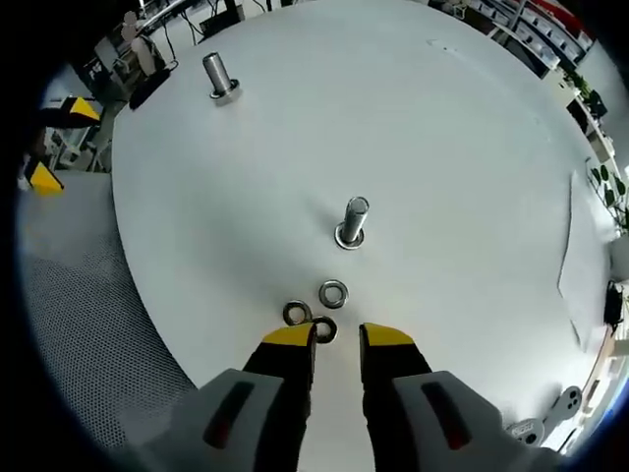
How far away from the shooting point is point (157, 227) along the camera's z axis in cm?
14.9

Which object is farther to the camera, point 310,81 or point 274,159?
point 310,81

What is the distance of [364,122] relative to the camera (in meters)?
0.17

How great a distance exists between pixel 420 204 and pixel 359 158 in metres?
0.06

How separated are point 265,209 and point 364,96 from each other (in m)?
0.15

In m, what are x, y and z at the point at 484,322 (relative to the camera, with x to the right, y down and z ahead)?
(0.128, 0.072, 0.125)

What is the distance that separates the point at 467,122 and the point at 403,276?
0.20 m

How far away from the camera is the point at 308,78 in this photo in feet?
0.62

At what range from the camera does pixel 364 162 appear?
15.9 cm

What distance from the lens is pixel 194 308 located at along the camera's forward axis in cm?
13.2

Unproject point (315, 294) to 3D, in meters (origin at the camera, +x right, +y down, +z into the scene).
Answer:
(-0.009, 0.040, 0.135)

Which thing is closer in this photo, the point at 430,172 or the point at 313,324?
the point at 313,324

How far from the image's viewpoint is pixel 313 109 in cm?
17.5

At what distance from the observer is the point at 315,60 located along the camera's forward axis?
0.661 ft

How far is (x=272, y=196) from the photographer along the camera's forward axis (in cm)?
15.2

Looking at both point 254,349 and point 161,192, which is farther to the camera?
point 161,192

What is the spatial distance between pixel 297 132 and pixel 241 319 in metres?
0.16
